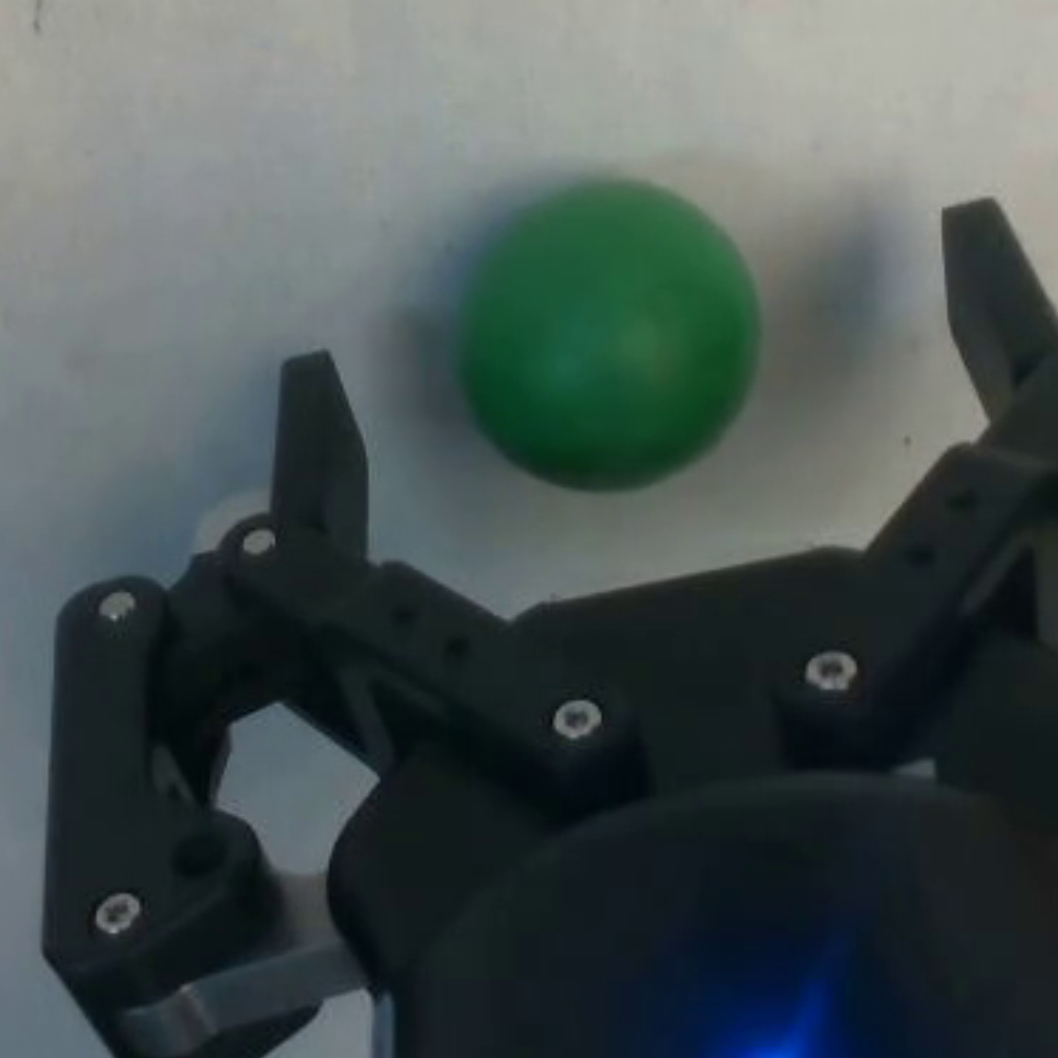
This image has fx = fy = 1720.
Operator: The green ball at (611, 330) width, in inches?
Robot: In reality, the green ball at (611, 330) is 1.6 inches wide.
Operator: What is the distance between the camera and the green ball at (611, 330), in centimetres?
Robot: Measured from the camera, the green ball at (611, 330) is 21.9 centimetres away.
